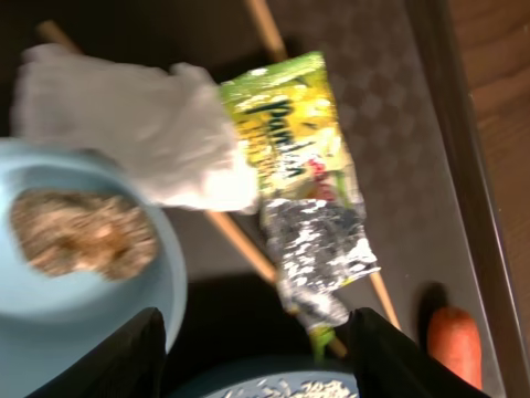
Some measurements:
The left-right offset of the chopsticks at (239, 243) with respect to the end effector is 10 millimeters to the left.
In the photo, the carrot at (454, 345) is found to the right of the gripper.
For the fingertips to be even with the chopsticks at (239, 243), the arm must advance 97 millimeters.
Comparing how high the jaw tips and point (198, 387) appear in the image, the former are higher.
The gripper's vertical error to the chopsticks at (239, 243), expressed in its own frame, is 37 millimeters down.
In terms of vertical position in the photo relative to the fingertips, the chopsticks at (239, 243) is further up.
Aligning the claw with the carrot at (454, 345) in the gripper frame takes 120 millimeters to the right and 103 millimeters down.
